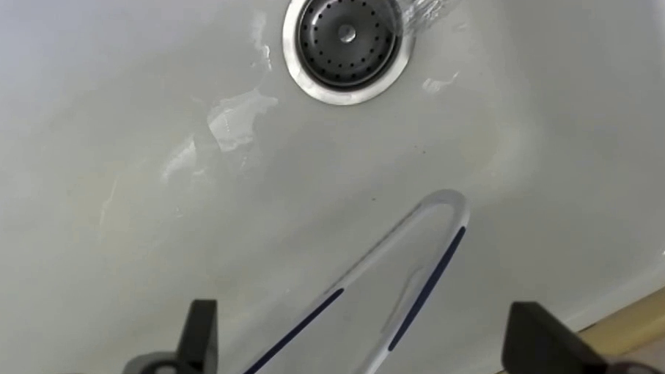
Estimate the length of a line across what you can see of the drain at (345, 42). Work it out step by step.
Actual span ≈ 8.4 cm
Edges: (298, 42), (398, 42)
Apparent span = 398 − 298 = 100 px
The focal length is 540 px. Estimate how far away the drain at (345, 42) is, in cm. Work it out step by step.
Depth = focal length × actual span ÷ apparent span = 540 × 8.4 ÷ 100 = 45.4 cm
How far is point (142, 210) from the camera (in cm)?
49.8
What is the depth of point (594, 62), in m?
0.370
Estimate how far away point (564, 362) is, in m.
0.130
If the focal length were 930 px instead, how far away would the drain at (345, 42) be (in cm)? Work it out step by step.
Depth = focal length × actual span ÷ apparent span = 930 × 8.4 ÷ 100 = 78.1 cm
